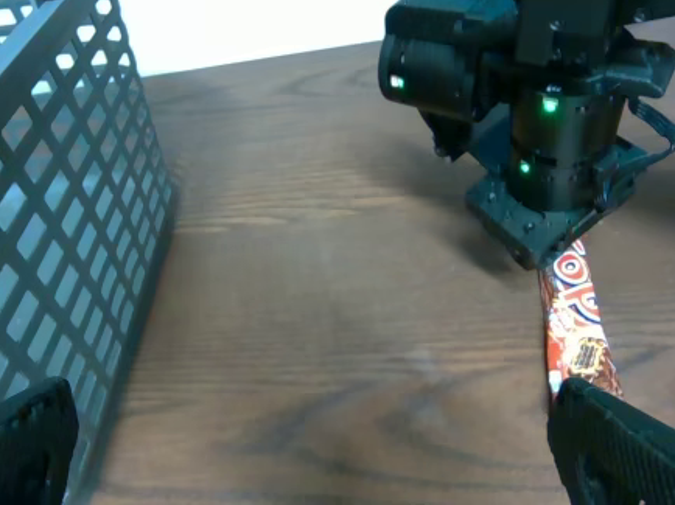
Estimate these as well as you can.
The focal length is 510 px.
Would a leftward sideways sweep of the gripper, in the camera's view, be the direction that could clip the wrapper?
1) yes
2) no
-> 2) no
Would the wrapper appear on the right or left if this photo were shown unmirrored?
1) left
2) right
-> 2) right
